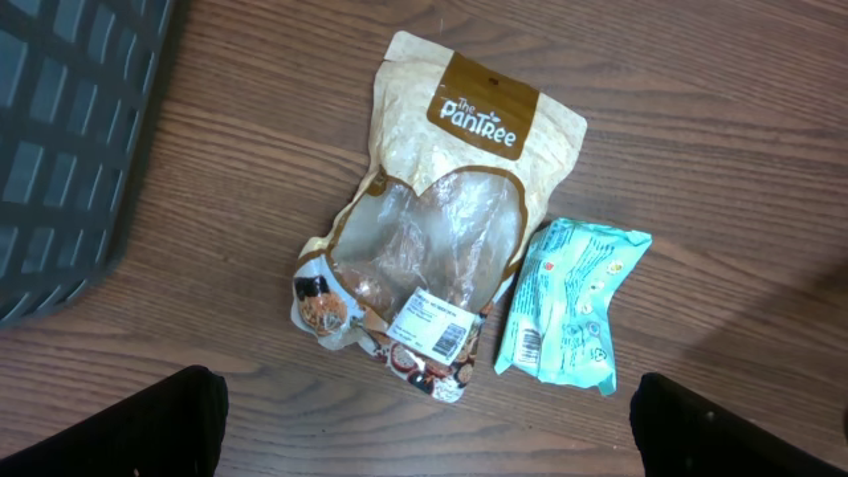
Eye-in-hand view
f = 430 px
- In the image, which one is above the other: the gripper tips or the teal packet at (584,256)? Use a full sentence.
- The teal packet at (584,256) appears above the gripper tips in the image.
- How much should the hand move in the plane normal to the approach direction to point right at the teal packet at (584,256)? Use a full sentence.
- The gripper should go 10.6 cm to the right and 6.3 cm down.
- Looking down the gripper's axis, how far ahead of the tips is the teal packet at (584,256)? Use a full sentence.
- Ignoring sideways offset, the teal packet is ahead of the fingertips along the tool axis by 18.1 cm.
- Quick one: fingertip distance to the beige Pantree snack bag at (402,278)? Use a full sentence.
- The gap from the gripper tips to the beige Pantree snack bag is around 18.1 cm.
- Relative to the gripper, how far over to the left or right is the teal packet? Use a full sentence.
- In the left-right direction, the teal packet is displaced from the claw by 10.6 cm to the right.
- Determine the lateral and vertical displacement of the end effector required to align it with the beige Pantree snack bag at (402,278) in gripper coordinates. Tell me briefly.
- Move 1.4 cm to the left and 7.2 cm down.
